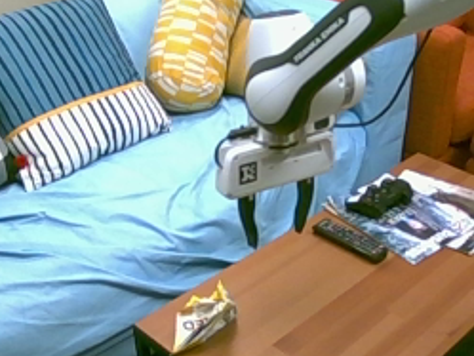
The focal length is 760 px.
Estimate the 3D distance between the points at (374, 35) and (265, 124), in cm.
18.5
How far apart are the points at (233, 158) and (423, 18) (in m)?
0.352
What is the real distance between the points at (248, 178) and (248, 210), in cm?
5.6
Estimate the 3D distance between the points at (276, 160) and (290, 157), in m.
0.024
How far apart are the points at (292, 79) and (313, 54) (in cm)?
4.2
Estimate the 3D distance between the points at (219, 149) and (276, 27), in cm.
18.5
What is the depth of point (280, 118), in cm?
93.5
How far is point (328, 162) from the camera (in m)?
1.180
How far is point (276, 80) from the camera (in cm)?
91.8
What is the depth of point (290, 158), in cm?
113.4
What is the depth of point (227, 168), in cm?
107.4
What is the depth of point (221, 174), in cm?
108.4
